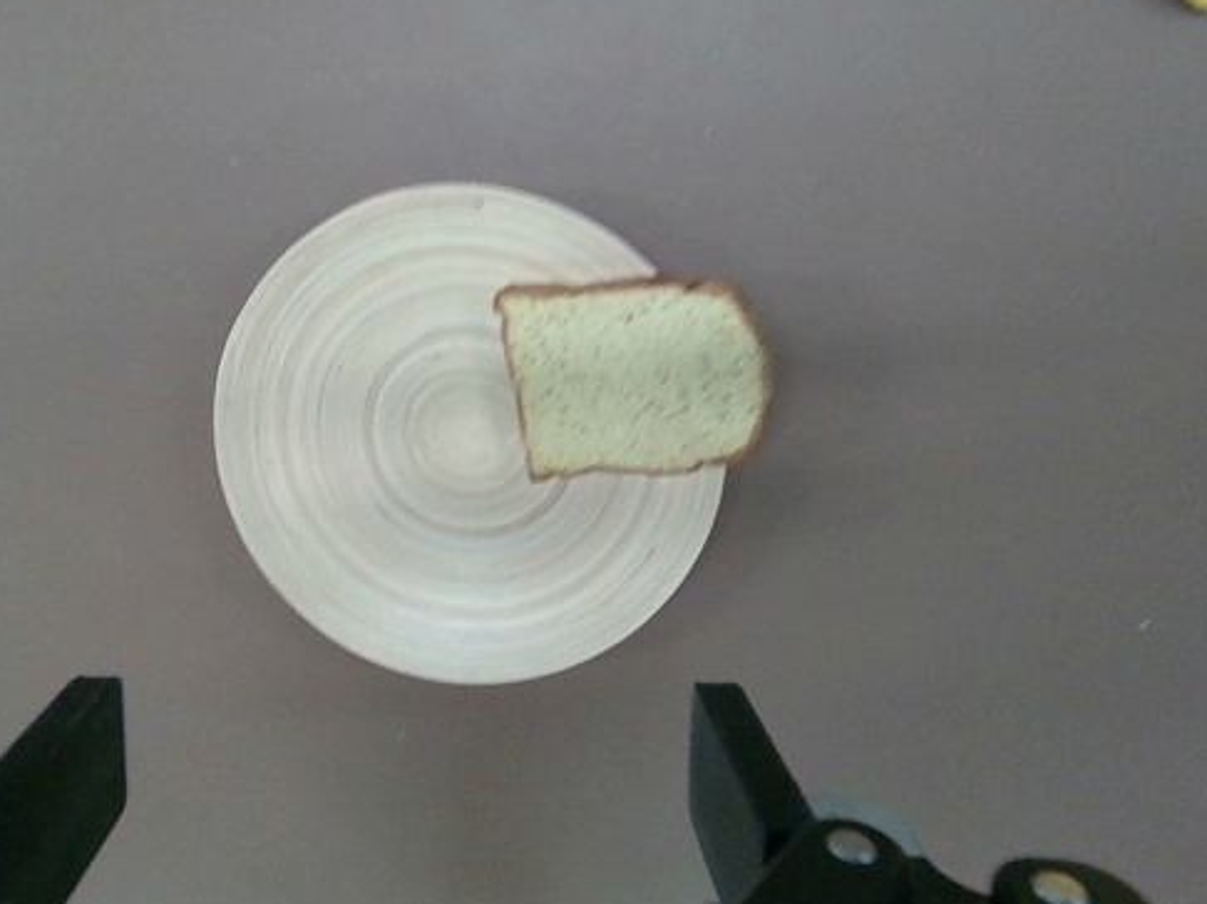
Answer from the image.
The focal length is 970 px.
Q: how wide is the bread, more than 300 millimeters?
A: no
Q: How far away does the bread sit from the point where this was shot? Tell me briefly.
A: 523 millimeters from the camera.
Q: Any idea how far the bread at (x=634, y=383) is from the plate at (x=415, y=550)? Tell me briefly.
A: 178 millimeters
